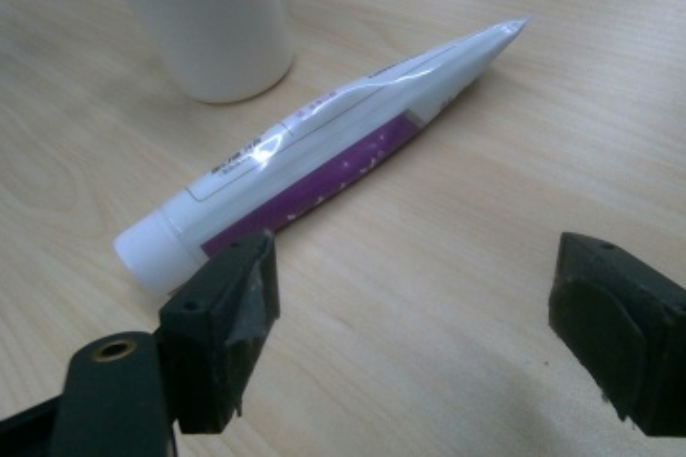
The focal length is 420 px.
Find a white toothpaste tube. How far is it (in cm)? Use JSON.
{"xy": [328, 143], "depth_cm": 16.6}
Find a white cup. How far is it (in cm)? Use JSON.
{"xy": [221, 39], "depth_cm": 19.7}
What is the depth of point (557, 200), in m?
0.164
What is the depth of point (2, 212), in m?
0.199
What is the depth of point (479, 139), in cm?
18.8
